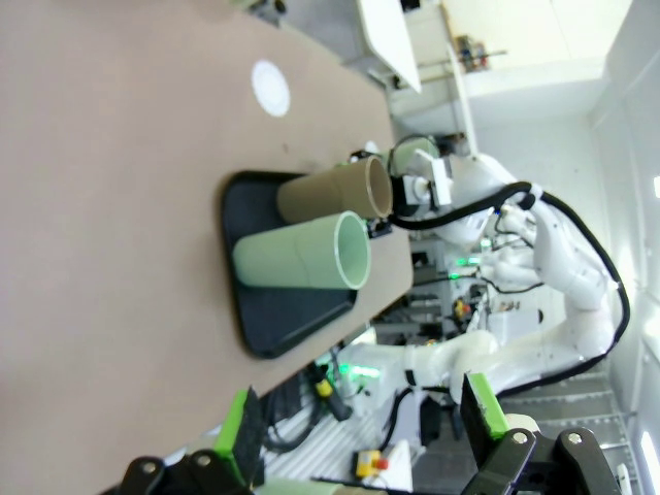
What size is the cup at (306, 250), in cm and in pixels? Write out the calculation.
True span ~ 17.2 cm
Opposite edges: (233, 250), (369, 250)
Span in pixels = 369 - 233 = 136 px
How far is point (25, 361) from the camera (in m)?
0.23
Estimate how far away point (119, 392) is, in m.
0.31
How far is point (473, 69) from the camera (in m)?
3.45
